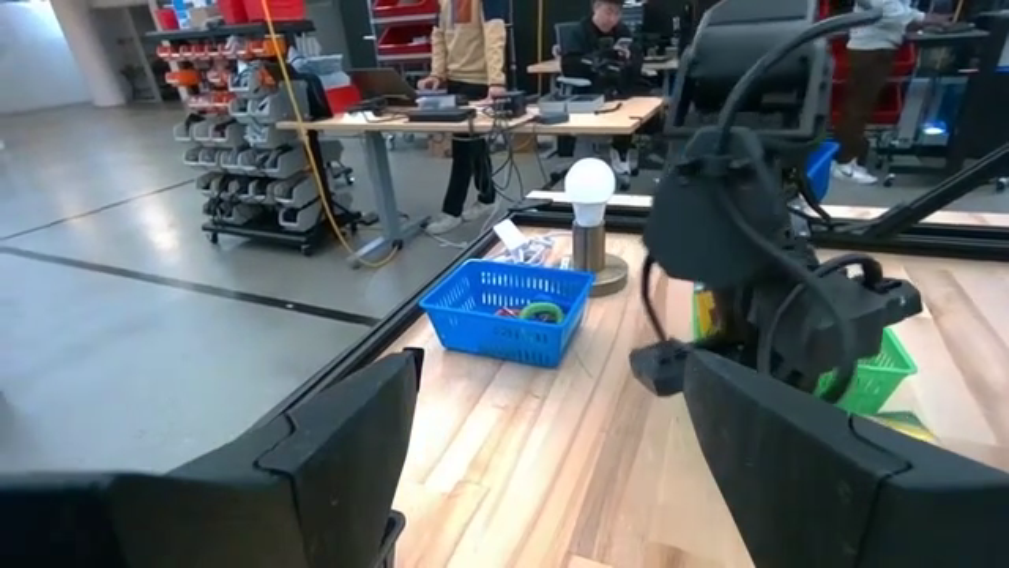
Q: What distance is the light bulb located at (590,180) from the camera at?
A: 57.8cm
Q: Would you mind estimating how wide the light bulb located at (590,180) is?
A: 5.2cm
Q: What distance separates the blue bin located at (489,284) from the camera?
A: 58.7cm
